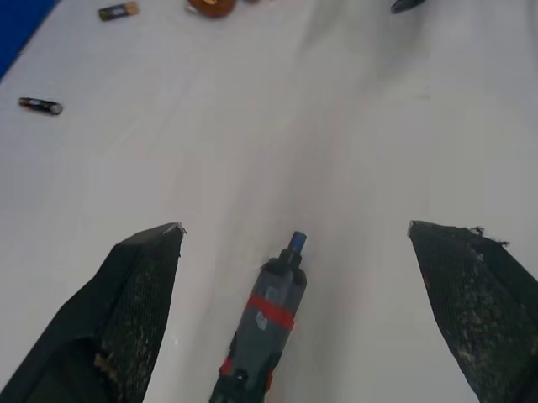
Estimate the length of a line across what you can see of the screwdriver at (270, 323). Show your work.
Real span ~ 3.2 cm
Opposite edges: (243, 313), (290, 331)
Apparent span = sqrt((290 - 243)**2 + (331 - 313)**2) = 50 px
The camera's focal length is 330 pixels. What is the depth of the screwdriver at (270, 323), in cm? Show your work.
Distance from the camera = focal length * real span / apparent span = 330 * 3.2 / 50 = 21.1 cm
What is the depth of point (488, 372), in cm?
6.7
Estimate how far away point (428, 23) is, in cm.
31.1
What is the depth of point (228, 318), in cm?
24.4
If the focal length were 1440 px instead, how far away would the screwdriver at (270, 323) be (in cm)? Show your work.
Distance from the camera = focal length * real span / apparent span = 1440 * 3.2 / 50 = 92.2 cm
